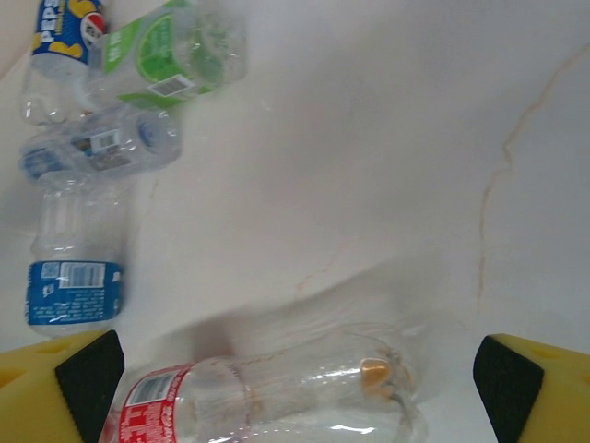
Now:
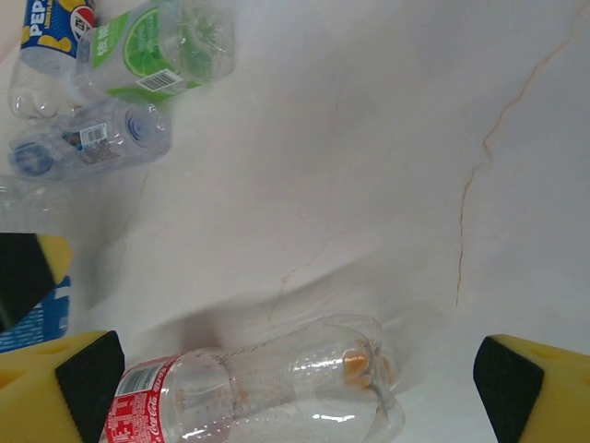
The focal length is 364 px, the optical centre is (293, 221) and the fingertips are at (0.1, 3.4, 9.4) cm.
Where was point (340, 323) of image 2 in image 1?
[360, 331]
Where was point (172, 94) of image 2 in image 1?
[184, 100]
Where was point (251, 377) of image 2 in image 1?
[267, 386]
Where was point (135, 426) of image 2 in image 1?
[149, 437]
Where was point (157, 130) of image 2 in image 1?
[168, 136]
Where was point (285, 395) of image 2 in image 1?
[302, 405]
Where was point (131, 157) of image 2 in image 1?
[142, 163]
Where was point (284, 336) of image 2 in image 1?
[299, 344]
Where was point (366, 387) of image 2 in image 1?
[389, 397]
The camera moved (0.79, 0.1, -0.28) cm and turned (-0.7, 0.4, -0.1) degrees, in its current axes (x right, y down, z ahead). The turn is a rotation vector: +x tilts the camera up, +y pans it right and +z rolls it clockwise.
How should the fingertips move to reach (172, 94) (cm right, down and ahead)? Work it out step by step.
In image 1: (184, 100)
Lens distortion: small
Corrected for the turn = (184, 100) rotated by (0.7, -0.4, 0.1) degrees = (181, 95)
Parallax in x = 181 - 172 = 9 px, too small to triangulate
Depth by eye ≈ 29.5 cm
Right of the camera = (x - centre x) · depth / focal length = (172 - 293) · 29.5 / 364 = -9.8 cm
Down from the camera = (y - centre y) · depth / focal length = (94 - 221) · 29.5 / 364 = -10.3 cm
From the fingertips = (right, down, depth) - fingertips = (-9.8, -10.3, 29.5) - (0.1, 3.4, 9.4) = (-9.9, -13.7, 20.1) cm
Would closing now pinch that exact spot? no
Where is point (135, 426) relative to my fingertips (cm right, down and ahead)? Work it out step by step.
In image 1: (149, 437)
Lens distortion: small
Corrected for the turn = (149, 437) rotated by (0.7, -0.4, 0.1) degrees = (147, 431)
Parallax in x = 147 - 135 = 12 px
Pixels from centre = 147 - 293 = -146 px
Depth = (focal length · move right - pixels from centre · move ahead) / parallax = (364 · 0.79 - (-146) · (-0.28)) / 12 = (287.56 - 40.88) / 12 = 246.68 / 12 = 20.6 cm
Right of the camera ≈ -9.1 cm
Down from the camera ≈ 11.8 cm
From the fingertips = (right, down, depth) - fingertips = (-9.1, 11.8, 20.6) - (0.1, 3.4, 9.4) = (-9.2, 8.4, 11.2) cm
Would closing now pinch that exact spot? no
